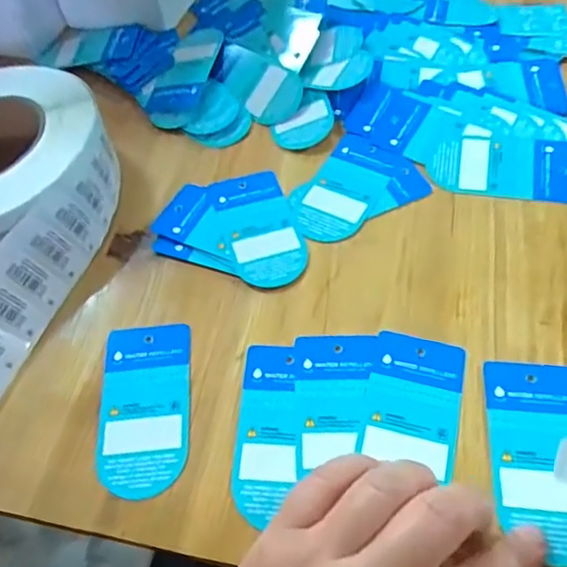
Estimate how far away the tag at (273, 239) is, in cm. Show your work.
Edges: (244, 175), (282, 287)
Physical span: about 7.6 cm
Apparent span = sqrt((282 - 244)^2 + (287 - 175)^2) = 118 px
Focal length: about 550 px
Distance = focal length * physical span / apparent span = 550 * 7.6 / 118 = 35.4 cm
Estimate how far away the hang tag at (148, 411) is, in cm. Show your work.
Edges: (145, 327), (143, 500)
Physical span: about 9.3 cm
Apparent span = sqrt((145 - 143)^2 + (500 - 327)^2) = 173 px
Distance = focal length * physical span / apparent span = 550 * 9.3 / 173 = 29.6 cm
